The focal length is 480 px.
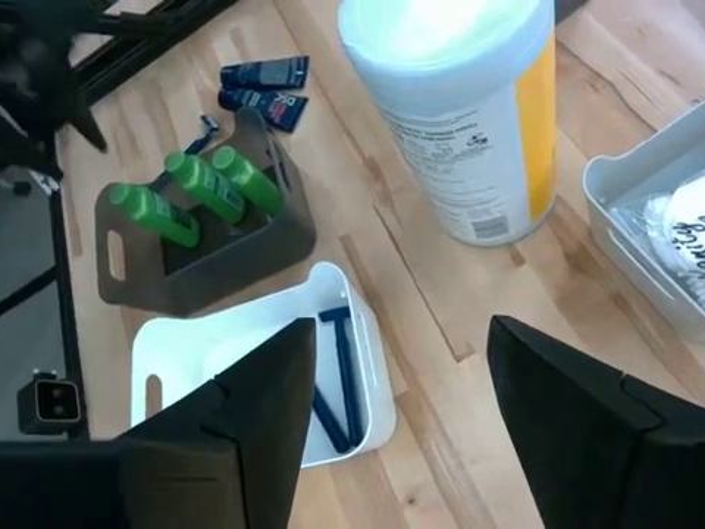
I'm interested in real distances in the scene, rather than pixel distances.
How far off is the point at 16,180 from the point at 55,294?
0.746 m

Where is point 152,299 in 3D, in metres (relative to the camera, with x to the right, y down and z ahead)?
(-0.176, 0.030, 0.426)

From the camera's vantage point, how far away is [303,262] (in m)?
0.461

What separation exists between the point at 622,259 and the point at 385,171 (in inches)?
8.84

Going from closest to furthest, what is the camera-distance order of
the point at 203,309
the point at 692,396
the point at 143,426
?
the point at 143,426 → the point at 692,396 → the point at 203,309

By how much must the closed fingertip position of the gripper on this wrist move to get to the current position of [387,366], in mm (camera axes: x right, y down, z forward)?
(15, 66, 288)

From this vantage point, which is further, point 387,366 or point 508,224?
point 387,366

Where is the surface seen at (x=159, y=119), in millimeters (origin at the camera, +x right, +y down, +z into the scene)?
(-250, -187, 624)

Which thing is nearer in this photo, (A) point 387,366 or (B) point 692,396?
(B) point 692,396

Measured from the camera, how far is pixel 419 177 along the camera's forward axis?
0.323 m

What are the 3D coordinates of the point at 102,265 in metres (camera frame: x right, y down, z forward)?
(-0.235, 0.001, 0.454)

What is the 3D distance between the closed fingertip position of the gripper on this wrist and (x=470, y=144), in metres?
0.180

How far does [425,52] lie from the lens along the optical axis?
0.219 meters

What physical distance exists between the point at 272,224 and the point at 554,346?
0.318 m

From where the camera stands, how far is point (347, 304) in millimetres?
407

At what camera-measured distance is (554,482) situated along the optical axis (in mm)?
80

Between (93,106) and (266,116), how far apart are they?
1.072 feet

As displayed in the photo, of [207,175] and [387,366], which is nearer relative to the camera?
[387,366]

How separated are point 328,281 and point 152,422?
1.034 ft

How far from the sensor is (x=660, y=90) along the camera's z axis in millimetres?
386

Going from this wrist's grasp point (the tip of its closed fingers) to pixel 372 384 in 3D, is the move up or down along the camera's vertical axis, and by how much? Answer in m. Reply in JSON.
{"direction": "down", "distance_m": 0.065}

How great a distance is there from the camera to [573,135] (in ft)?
1.320

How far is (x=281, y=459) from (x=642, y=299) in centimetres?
34.4

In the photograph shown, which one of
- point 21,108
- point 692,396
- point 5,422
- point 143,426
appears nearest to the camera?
point 143,426

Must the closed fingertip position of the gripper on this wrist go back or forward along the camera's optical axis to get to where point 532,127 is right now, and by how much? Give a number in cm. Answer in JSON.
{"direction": "forward", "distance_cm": 15.6}

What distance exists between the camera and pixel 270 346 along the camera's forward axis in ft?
0.291

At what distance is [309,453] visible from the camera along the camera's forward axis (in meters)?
0.388
